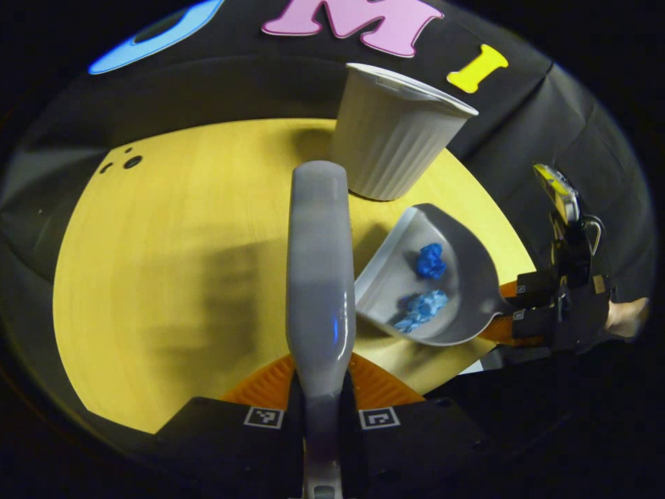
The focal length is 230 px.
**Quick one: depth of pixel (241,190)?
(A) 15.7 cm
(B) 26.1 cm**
B

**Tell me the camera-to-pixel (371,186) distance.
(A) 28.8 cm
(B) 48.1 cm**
A

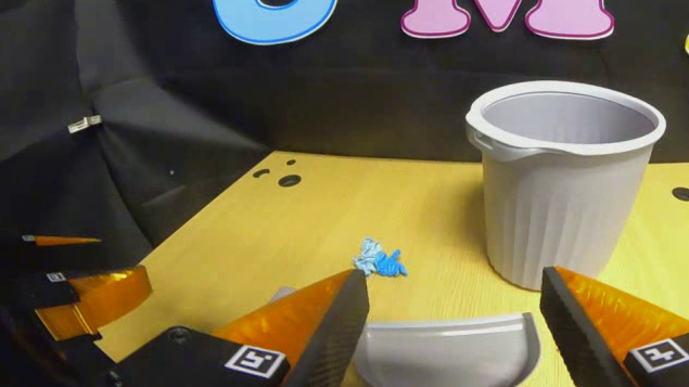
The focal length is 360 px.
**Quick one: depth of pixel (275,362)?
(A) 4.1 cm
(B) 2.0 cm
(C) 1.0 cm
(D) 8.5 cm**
D

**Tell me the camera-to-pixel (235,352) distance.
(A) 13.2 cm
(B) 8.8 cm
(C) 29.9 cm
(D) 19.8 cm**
B

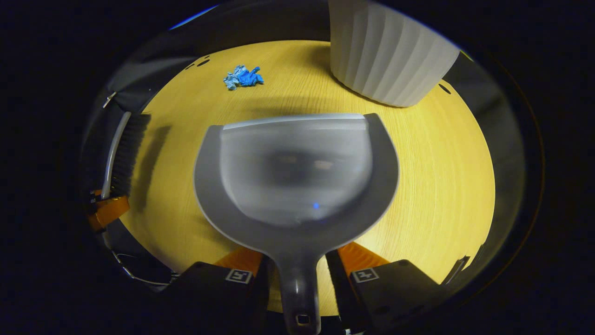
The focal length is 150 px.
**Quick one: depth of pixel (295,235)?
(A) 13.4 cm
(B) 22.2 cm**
A

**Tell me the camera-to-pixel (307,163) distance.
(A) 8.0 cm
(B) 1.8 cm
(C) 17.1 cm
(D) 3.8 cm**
C

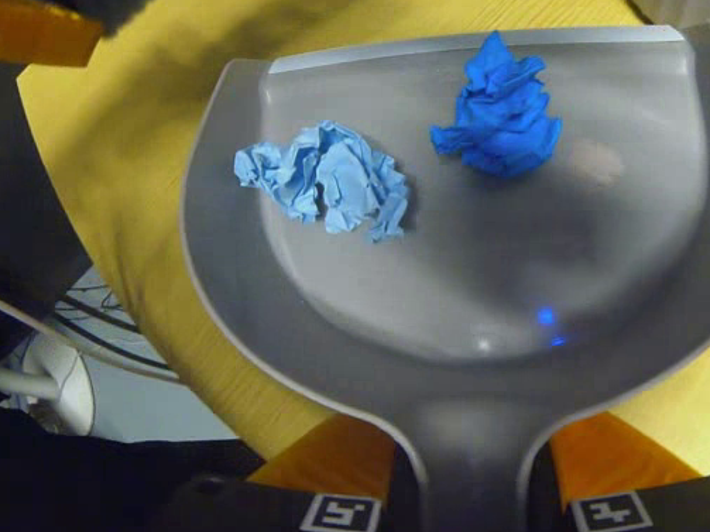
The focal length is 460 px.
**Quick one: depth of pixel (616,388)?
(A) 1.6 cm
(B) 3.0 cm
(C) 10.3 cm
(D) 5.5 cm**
C

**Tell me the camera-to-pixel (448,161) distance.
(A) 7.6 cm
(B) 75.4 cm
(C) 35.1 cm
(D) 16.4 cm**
D

